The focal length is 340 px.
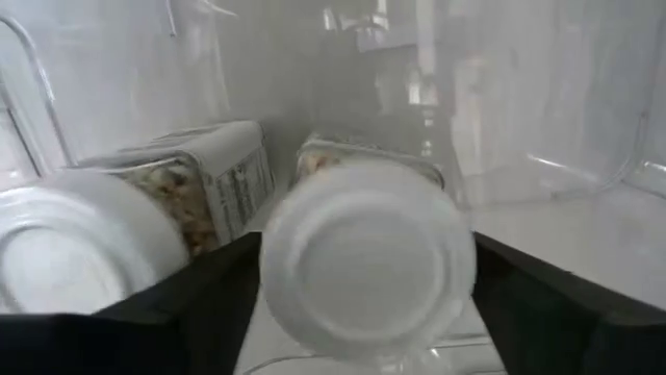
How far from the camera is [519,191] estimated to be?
0.599 ft

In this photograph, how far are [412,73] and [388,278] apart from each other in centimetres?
12.3

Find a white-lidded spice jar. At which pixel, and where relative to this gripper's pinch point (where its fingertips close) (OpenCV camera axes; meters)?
[370,255], offset (-0.003, -0.006, -0.040)

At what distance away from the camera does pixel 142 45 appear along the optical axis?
0.162 m

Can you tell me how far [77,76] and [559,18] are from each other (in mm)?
236

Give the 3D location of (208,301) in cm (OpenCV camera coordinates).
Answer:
(-2.6, 2.3, 7.0)

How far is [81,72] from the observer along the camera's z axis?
167mm

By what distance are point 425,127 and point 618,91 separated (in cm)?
9.6

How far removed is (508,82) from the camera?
0.165 metres

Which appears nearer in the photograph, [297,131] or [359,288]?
[359,288]

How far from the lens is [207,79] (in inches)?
6.58

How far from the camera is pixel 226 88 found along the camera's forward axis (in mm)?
168

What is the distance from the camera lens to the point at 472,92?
166 millimetres

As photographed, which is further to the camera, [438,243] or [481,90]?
[481,90]

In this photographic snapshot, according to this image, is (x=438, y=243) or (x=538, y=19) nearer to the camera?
(x=438, y=243)

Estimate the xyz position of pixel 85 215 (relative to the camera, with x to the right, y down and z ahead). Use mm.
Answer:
(-49, 5, 66)

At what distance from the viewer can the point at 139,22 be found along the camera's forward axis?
0.522 feet

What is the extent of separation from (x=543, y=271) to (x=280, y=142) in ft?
0.437
